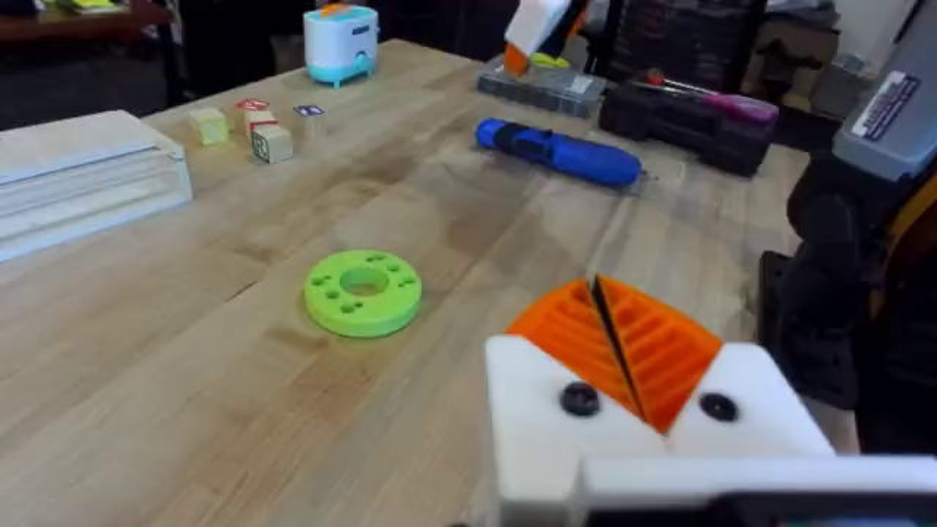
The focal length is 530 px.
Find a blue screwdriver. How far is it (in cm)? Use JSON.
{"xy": [600, 163], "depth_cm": 62.2}
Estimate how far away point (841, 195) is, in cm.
38.1
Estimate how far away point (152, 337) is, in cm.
36.4
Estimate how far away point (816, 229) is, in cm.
39.3
